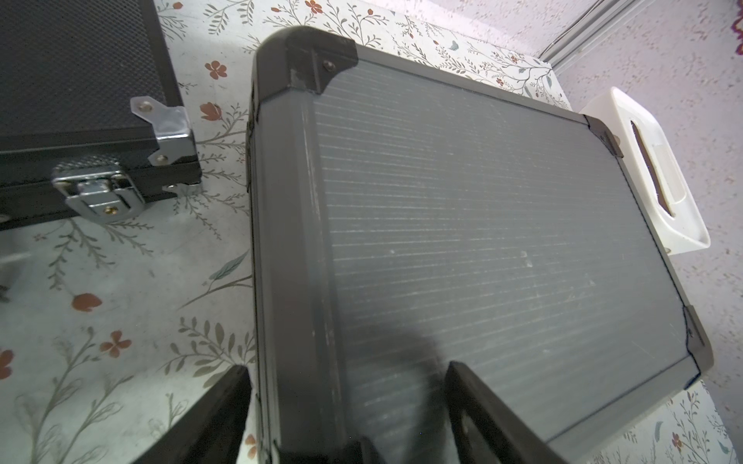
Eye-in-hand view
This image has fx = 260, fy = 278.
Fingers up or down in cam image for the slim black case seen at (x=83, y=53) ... Up.
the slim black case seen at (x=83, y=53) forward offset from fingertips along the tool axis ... 8.1 cm.
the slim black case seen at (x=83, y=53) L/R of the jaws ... Left.
